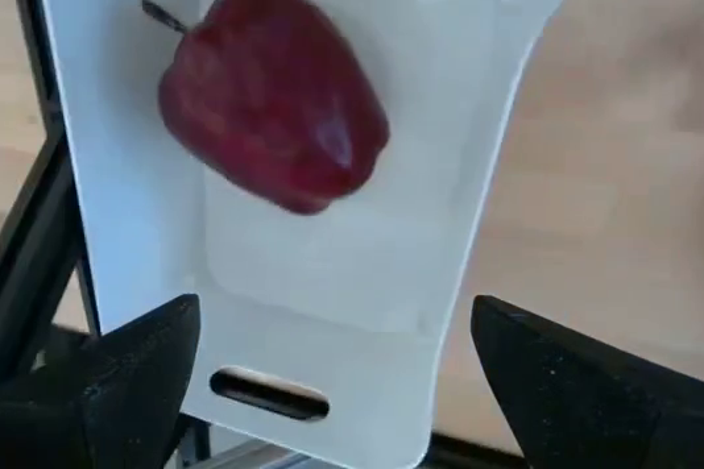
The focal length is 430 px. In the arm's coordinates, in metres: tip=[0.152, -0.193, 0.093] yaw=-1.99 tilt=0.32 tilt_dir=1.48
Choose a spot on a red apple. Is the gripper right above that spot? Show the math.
Red apple: at (273, 103)
Spot straight below the gripper: (383, 183)
Gap right in the image ≈ -0.032 m
Gap up in the image ≈ 0.043 m
Image right, in the arm's axes = (cos(yaw), sin(yaw)) = (cos(-1.99), sin(-1.99)) = (-0.407, -0.913)
Image up, in the arm's axes = (-sin(yaw), cos(yaw)) = (0.913, -0.407)
Move = gap right × image right + gap up × image up = -0.032 × (-0.407, -0.913) + 0.043 × (0.913, -0.407) = (0.052, 0.012) m
Target = tip + move = (0.152, -0.193) + (0.052, 0.012) = (0.204, -0.181) m
Distance to move = √(0.052² + 0.012²) = 0.053 m
Lined up (within 0.02 m)? 0.053 ≥ 0.02, so no
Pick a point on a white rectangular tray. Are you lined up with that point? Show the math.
White rectangular tray: at (278, 279)
Spot straight below the gripper: (383, 183)
Gap right in the image ≈ -0.049 m
Gap up in the image ≈ -0.055 m
Image right, in the arm's axes = (cos(yaw), sin(yaw)) = (cos(-1.99), sin(-1.99)) = (-0.407, -0.913)
Image up, in the arm's axes = (-sin(yaw), cos(yaw)) = (0.913, -0.407)
Move = gap right × image right + gap up × image up = -0.049 × (-0.407, -0.913) + (-0.055) × (0.913, -0.407) = (-0.030, 0.067) m
Target = tip + move = (0.152, -0.193) + (-0.030, 0.067) = (0.122, -0.126) m
Distance to move = √((-0.030)² + 0.067²) = 0.073 m
Lined up (within 0.02 m)? 0.073 ≥ 0.02, so no
